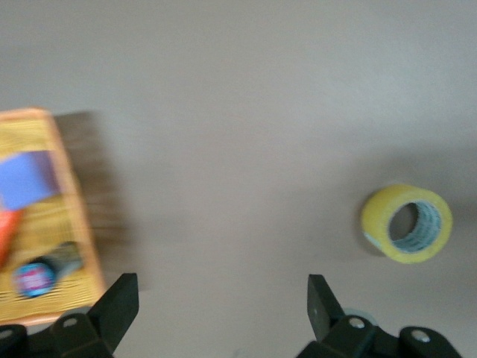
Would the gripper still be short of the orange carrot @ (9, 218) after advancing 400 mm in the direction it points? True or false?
false
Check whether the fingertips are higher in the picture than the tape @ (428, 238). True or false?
false
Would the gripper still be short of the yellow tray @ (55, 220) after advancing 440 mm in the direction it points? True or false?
false
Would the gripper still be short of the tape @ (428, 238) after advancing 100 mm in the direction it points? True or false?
true
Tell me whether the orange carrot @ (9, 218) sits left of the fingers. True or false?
true
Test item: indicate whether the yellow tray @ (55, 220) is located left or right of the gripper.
left
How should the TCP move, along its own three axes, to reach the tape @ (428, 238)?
right: 0.28 m, down: 0.04 m, forward: 0.25 m
